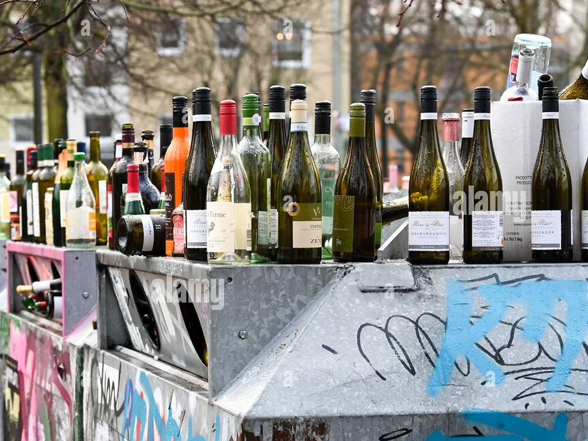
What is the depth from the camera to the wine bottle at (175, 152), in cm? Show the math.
Edges: (186, 97), (172, 209)
Actual size parallel to the image plane ≈ 35.1 cm
Size in the image = √((186 - 172)² + (209 - 97)²) = 113 px
Focal length ≈ 1290 px
Distance from the camera = focal length × actual size / size in the image = 1290 × 35.1 / 113 = 400.7 cm
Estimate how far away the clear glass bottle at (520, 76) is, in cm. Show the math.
Edges: (522, 48), (522, 100)
Actual size parallel to the image plane ≈ 15.2 cm
Size in the image = 100 - 48 = 52 px
Distance from the camera = focal length × actual size / size in the image = 1290 × 15.2 / 52 = 377.1 cm
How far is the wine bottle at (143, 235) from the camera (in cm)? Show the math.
Edges: (116, 235), (165, 235)
Actual size parallel to the image plane ≈ 14.8 cm
Size in the image = 165 - 116 = 49 px
Distance from the camera = focal length × actual size / size in the image = 1290 × 14.8 / 49 = 389.6 cm
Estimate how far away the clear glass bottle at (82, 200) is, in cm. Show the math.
Edges: (81, 152), (80, 247)
Actual size parallel to the image plane ≈ 39.9 cm
Size in the image = √((81 - 80)² + (247 - 152)²) = 95 px
Distance from the camera = focal length × actual size / size in the image = 1290 × 39.9 / 95 = 541.8 cm
